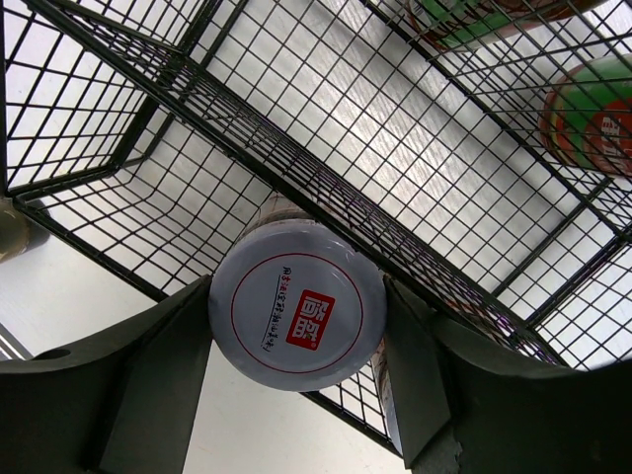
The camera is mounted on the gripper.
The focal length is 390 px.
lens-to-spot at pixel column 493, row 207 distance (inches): 10
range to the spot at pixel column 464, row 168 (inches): 10
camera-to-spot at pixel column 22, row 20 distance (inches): 9
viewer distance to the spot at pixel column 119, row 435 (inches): 3
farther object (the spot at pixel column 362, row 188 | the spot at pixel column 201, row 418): spot at pixel column 201, row 418
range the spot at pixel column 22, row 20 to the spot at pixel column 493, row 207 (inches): 12
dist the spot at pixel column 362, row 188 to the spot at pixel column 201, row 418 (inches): 9
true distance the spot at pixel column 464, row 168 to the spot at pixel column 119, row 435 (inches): 9
